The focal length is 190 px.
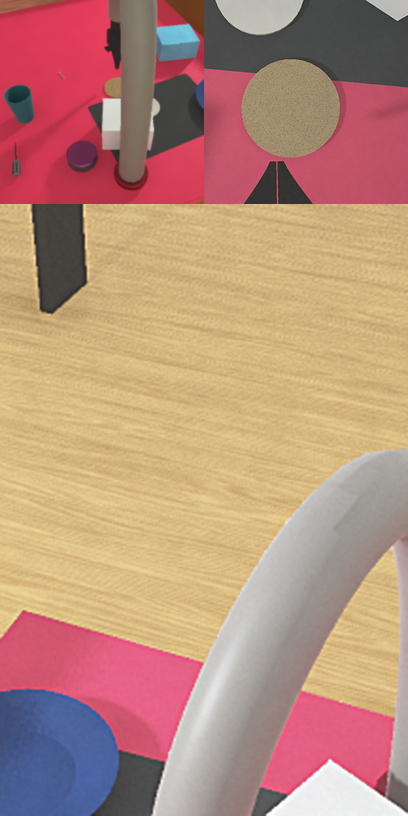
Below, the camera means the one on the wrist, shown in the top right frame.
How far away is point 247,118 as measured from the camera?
0.610 feet

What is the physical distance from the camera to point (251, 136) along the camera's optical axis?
0.615 ft

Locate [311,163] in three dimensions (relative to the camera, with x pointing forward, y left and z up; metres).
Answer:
(0.204, -0.005, -0.066)

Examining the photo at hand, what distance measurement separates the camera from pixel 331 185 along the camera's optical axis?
210mm

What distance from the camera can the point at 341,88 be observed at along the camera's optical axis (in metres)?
0.206

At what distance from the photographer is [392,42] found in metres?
0.212

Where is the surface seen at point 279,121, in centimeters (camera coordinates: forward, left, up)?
(19.2, 2.7, -2.0)

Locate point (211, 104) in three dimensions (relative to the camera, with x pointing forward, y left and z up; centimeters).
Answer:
(18.3, 9.6, -0.3)

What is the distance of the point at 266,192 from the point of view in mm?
97

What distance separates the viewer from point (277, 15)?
0.186 metres

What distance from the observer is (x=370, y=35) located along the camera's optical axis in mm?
208

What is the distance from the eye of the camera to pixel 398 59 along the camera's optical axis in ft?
0.703
